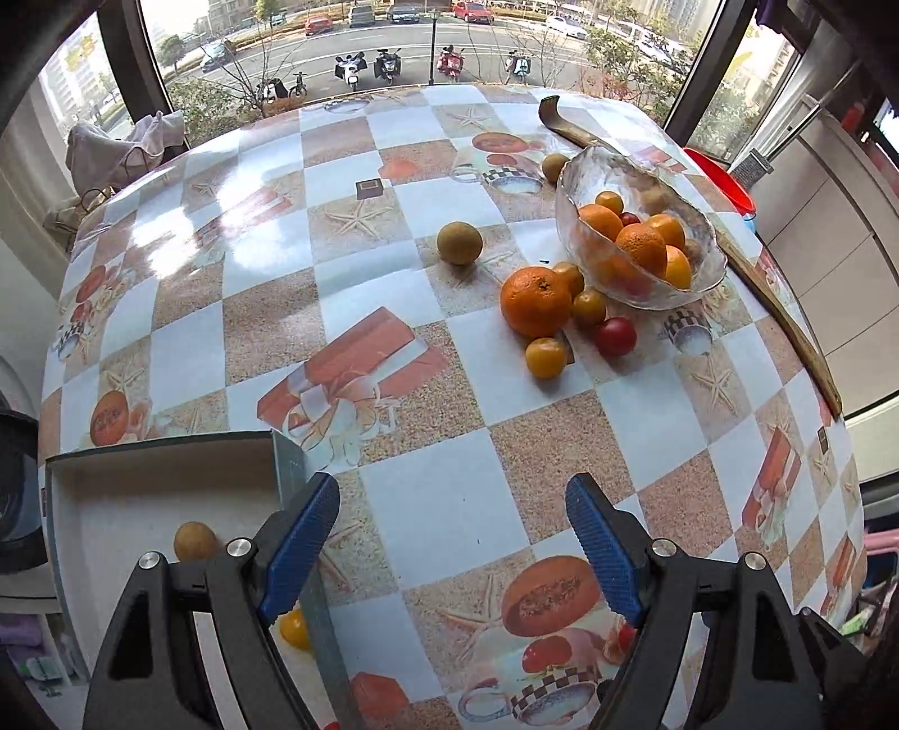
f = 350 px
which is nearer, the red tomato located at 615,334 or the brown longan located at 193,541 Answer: The brown longan
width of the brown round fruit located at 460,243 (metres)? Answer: 0.028 m
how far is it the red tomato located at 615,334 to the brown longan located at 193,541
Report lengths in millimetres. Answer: 244 mm
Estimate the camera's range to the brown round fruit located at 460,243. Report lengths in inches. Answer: 7.4 in
